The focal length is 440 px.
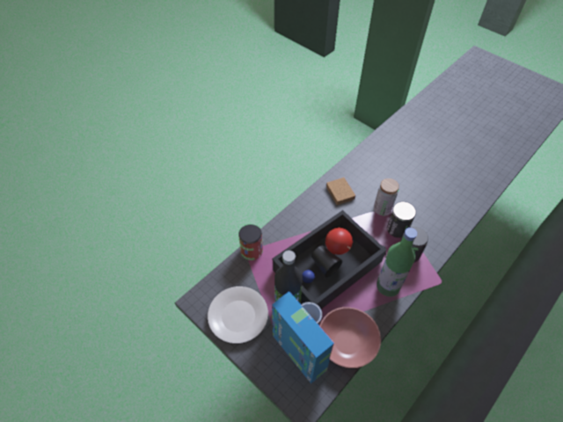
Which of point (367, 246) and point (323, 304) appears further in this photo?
point (367, 246)

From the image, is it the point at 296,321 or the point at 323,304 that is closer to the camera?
the point at 296,321

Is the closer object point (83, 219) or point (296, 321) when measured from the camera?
point (296, 321)

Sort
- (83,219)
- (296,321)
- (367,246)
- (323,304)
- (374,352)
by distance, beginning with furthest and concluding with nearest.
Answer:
1. (83,219)
2. (367,246)
3. (323,304)
4. (374,352)
5. (296,321)

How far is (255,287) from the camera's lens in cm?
137.7

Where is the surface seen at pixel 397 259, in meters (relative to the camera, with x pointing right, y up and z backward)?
(0.318, -0.134, -1.202)

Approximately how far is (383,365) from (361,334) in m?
0.894

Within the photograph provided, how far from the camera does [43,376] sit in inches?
79.74

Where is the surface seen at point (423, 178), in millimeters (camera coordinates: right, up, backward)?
(535, 124, -1647)

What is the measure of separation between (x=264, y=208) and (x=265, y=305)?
1323 millimetres

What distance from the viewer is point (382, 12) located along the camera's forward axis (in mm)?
2410

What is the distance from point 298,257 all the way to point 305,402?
0.448 meters

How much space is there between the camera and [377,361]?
2.067m

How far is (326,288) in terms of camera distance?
136.9 centimetres

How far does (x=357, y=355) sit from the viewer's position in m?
1.243

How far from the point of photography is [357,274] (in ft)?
4.399

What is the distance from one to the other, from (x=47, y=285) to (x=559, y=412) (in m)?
2.540

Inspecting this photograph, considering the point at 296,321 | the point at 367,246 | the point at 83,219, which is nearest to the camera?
the point at 296,321

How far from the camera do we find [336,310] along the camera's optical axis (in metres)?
1.278

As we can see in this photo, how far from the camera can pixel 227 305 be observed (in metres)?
1.335

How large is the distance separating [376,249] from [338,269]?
0.137 m

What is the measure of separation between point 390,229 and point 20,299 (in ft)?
6.307

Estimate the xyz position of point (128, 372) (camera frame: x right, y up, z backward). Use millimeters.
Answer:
(-711, -752, -2037)
